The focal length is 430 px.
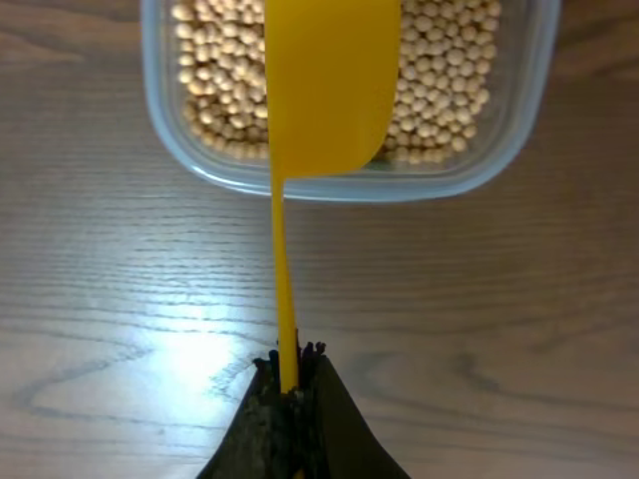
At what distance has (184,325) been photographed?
279 mm

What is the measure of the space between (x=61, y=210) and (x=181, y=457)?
0.20 meters

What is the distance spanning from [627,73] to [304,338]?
0.809ft

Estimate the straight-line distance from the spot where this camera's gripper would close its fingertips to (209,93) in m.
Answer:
0.14

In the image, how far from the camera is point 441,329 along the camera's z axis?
11.80 inches

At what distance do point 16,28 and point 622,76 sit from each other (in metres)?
0.33

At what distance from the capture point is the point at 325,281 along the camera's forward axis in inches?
11.00

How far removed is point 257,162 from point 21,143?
0.15 m

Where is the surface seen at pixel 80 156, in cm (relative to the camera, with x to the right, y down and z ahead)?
(-13.8, -4.8, 23.8)

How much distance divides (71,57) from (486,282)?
282 mm

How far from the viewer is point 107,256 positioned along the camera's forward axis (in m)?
0.26

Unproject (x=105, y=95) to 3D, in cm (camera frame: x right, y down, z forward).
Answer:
(-11.8, -8.0, 22.9)

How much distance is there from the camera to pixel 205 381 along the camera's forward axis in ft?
0.97

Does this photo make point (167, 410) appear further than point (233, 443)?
Yes

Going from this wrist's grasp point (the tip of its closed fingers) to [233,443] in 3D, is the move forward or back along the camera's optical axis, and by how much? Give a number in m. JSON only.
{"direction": "back", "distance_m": 0.031}

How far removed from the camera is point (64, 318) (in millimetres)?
268

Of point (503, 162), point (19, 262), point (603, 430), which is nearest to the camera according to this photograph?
point (503, 162)

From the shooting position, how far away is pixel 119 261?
260 millimetres

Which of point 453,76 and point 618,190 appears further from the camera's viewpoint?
point 618,190

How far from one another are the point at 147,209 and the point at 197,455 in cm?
19.0

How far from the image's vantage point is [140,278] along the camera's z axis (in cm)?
26.5

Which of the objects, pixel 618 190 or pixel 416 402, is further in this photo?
pixel 416 402

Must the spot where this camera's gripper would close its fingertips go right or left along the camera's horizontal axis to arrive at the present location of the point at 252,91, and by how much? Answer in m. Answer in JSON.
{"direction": "left", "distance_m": 0.022}

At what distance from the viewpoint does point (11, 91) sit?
0.22m

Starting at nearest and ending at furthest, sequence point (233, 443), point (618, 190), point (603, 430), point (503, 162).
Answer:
point (233, 443) → point (503, 162) → point (618, 190) → point (603, 430)

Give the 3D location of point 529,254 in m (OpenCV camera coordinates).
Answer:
(0.134, 0.010, 0.288)

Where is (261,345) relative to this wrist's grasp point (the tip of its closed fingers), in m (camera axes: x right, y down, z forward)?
(-0.031, 0.037, 0.195)
